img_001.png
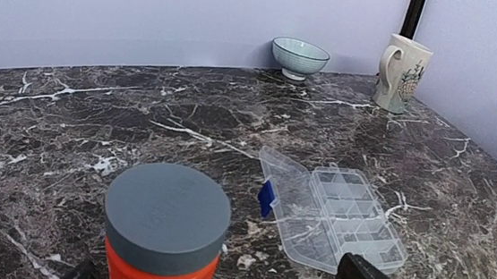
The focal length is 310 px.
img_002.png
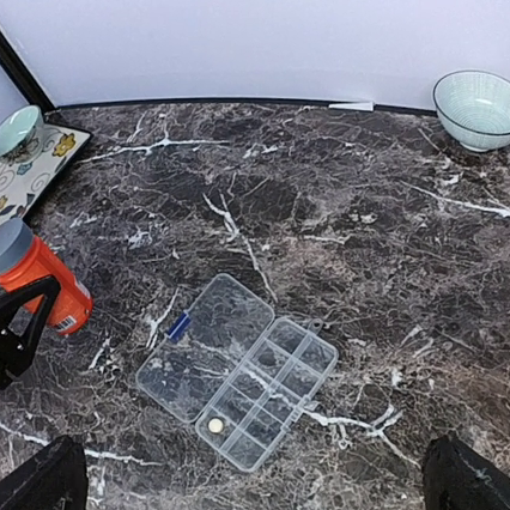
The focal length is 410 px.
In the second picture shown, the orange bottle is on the left.
